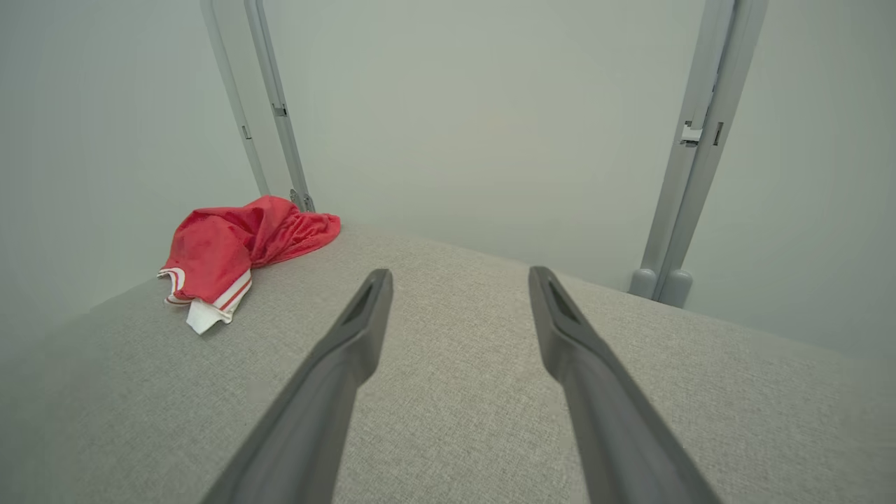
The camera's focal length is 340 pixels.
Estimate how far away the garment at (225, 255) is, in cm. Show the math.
Actual size ≈ 19.0 cm
Edge pixels: (167, 302), (291, 202)
Size in pixels = √((291 − 167)² + (302 − 202)²) = 159 px
Distance from the camera = focal length × actual size / size in pixels = 340 × 19.0 / 159 = 40.6 cm
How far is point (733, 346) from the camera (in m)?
0.30
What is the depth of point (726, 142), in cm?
49.8
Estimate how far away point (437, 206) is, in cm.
82.2
